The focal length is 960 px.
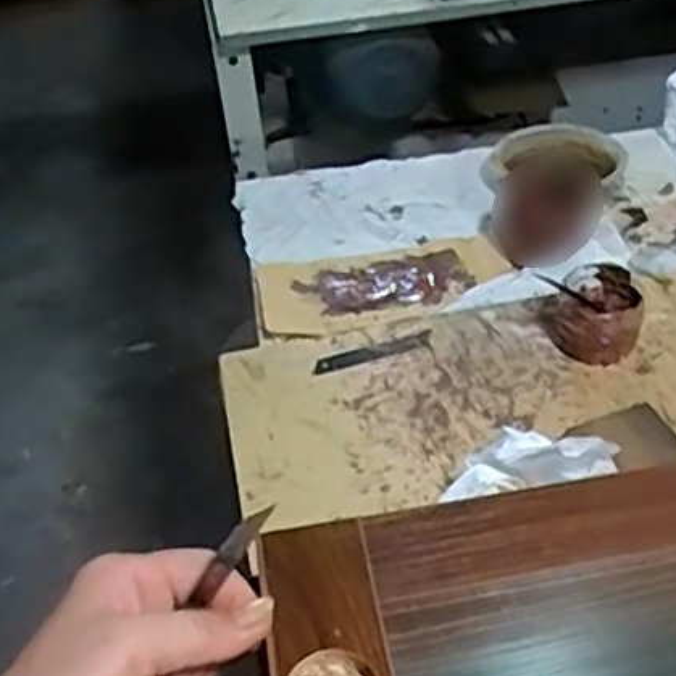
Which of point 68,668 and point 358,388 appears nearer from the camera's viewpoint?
point 68,668

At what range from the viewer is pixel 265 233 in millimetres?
955

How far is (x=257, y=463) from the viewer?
0.69m

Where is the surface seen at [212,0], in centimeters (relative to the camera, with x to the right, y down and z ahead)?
(-17.7, -47.7, 136.8)

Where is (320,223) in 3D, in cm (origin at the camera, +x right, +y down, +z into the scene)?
(-1.7, -11.4, 95.7)

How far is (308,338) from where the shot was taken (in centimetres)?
79.4

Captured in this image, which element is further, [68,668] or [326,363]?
[326,363]

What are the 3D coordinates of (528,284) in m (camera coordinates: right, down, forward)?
(0.164, -0.046, 0.818)

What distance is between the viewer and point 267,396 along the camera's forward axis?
2.435 feet

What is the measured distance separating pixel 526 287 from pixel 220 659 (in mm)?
530

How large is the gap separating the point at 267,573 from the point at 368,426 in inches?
13.12

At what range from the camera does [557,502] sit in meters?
0.41

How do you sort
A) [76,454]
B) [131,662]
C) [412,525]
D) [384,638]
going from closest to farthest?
1. [131,662]
2. [384,638]
3. [412,525]
4. [76,454]

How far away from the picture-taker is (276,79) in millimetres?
1750

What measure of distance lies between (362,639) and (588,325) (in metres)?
0.43

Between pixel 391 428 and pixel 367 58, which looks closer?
pixel 391 428

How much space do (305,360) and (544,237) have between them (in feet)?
1.00

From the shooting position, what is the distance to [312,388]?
745mm

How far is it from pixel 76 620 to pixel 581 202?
0.71 metres

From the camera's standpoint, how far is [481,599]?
384 millimetres

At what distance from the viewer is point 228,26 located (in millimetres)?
1357

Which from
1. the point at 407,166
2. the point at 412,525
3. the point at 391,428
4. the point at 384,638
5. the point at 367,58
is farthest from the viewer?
the point at 367,58

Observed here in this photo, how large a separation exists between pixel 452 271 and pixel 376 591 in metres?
0.52
